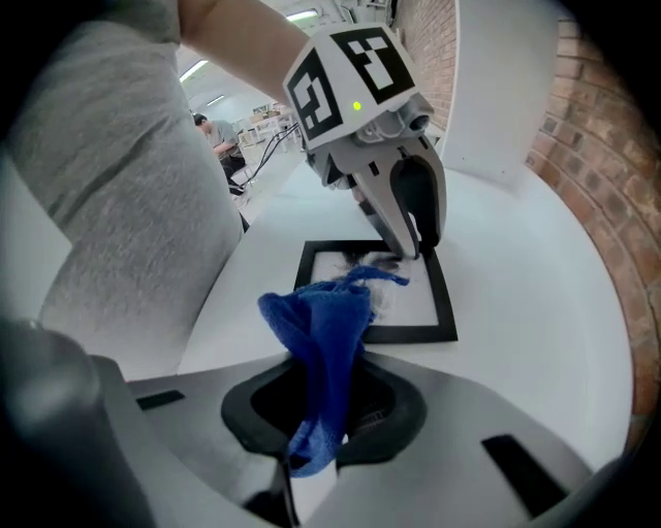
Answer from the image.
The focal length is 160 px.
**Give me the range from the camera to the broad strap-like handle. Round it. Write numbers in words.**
Not visible

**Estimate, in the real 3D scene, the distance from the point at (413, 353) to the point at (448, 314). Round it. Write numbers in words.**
Two inches

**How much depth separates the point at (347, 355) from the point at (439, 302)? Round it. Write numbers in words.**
Two inches

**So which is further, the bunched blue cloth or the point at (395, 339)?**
The point at (395, 339)

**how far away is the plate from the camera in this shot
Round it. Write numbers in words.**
Not in this picture

